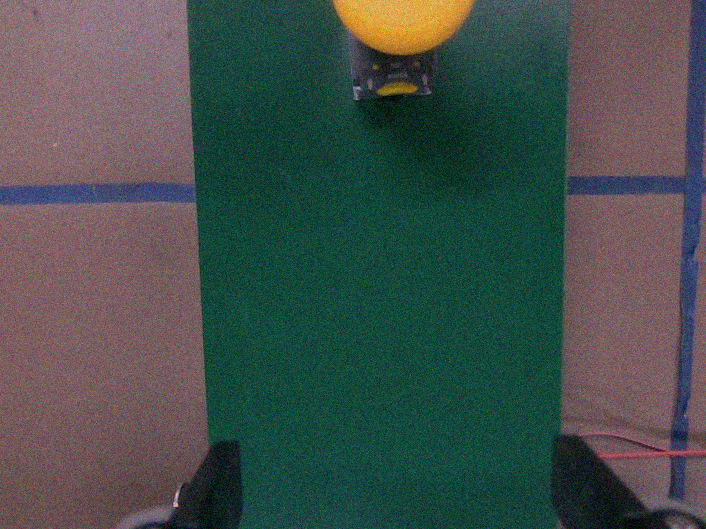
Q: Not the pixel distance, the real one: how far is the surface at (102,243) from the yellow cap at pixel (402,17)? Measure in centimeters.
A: 21.5 cm
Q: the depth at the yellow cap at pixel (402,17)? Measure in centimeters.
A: 13.5 cm
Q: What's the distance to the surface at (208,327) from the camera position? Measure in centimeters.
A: 21.0 cm
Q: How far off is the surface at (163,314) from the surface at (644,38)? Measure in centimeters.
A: 29.8 cm
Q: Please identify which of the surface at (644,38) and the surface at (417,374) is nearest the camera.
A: the surface at (417,374)
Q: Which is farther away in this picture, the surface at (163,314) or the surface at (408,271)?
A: the surface at (163,314)
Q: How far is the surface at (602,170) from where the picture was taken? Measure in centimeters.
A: 27.7 cm
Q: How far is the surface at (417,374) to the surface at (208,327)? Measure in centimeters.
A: 8.8 cm
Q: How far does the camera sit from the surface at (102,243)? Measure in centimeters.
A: 27.9 cm
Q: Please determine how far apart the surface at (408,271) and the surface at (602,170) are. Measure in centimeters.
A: 14.1 cm
